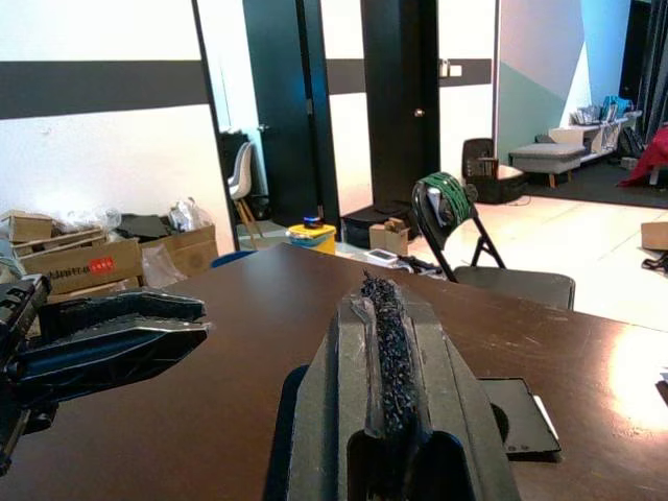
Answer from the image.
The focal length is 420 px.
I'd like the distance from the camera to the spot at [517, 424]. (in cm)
32.9 cm

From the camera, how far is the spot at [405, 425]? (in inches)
2.8 in

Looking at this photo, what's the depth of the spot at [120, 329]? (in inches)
6.9 in

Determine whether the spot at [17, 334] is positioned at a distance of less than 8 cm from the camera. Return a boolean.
false

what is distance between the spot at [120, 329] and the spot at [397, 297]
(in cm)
13.1 cm

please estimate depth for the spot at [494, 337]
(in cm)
45.2 cm

